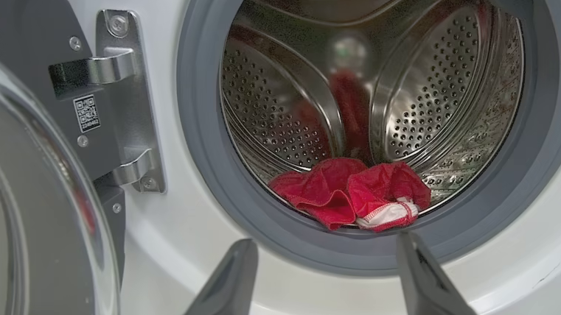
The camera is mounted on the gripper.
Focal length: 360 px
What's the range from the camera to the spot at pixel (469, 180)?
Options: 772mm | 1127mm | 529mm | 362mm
362mm
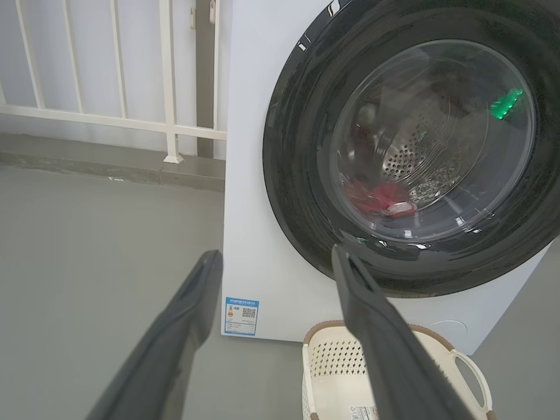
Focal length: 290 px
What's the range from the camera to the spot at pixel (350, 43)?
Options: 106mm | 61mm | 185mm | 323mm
323mm
